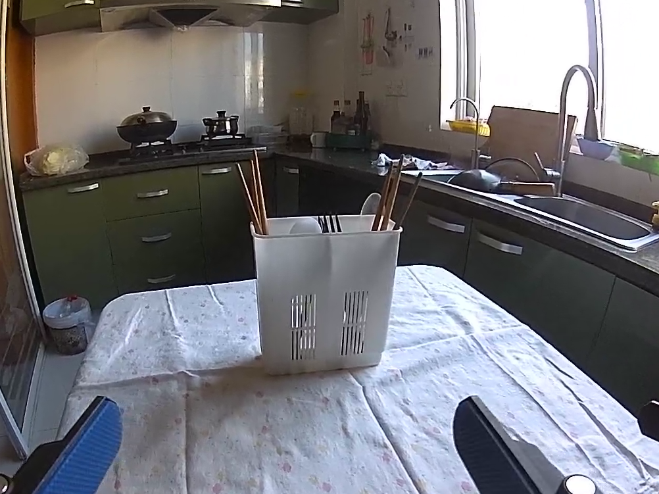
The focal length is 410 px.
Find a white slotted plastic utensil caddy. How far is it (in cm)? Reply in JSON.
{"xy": [327, 296], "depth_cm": 39.4}
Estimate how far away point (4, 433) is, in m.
1.178
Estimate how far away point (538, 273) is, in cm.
74.1
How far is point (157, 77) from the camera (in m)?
2.061
